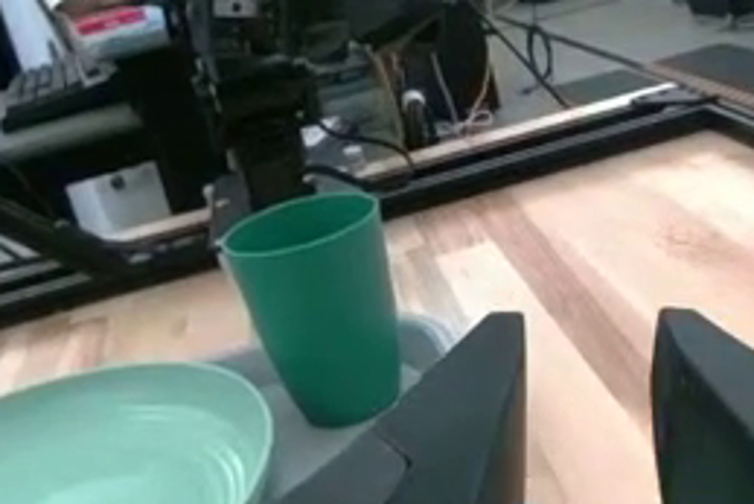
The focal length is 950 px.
Compared with the cup, is the plate at <117, 453> on the right or the left in the picture?

left

If the robot picked up the cup, which way would it have to carry it in the image to reach the plate at <117, 453>, down or up?

down

is the cup too wide for a gripper opening of 10 cm?

no

